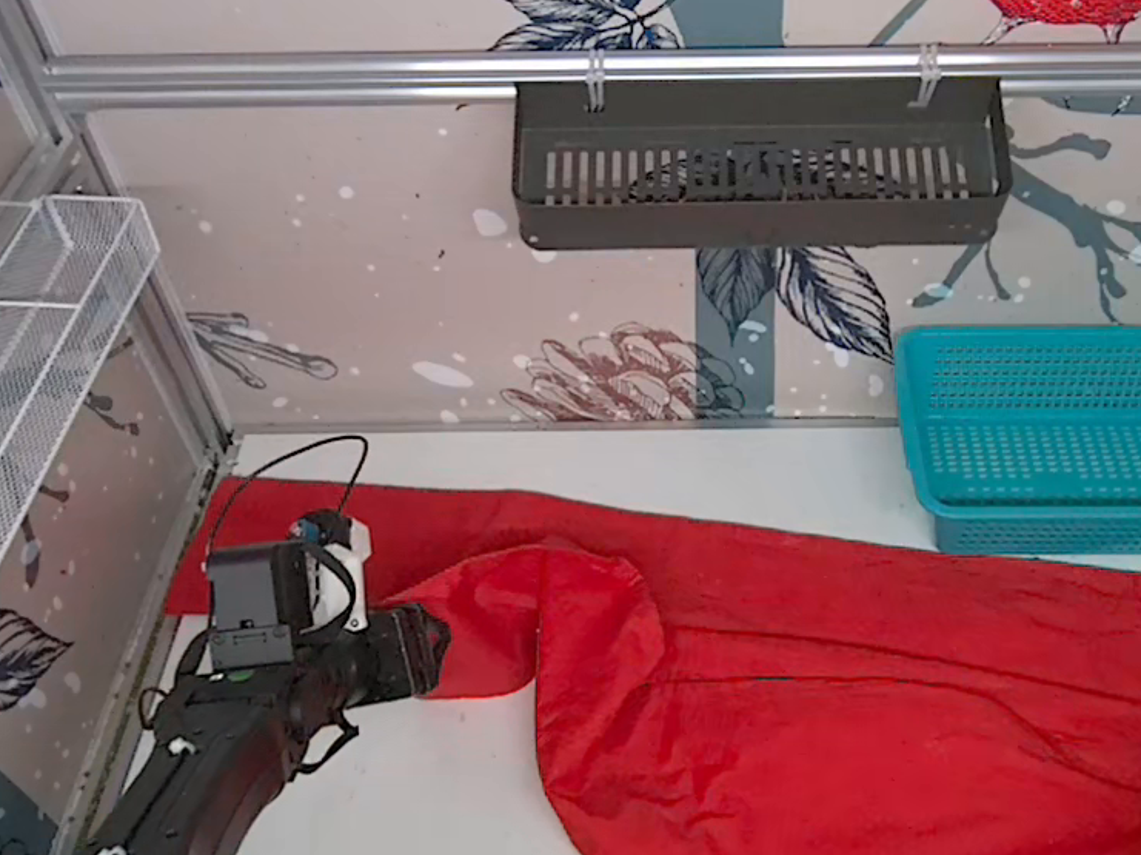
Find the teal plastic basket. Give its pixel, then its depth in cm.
(1130, 436), 124.0 cm
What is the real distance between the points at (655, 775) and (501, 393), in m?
0.512
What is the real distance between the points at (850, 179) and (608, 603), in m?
0.475
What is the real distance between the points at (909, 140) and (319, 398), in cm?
70.8
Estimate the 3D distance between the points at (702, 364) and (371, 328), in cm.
36.0
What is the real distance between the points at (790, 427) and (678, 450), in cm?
13.3
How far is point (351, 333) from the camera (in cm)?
121.3
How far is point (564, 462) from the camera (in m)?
1.280
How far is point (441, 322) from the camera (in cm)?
120.8
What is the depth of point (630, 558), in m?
1.009
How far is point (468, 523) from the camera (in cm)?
115.4
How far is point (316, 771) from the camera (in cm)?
74.3
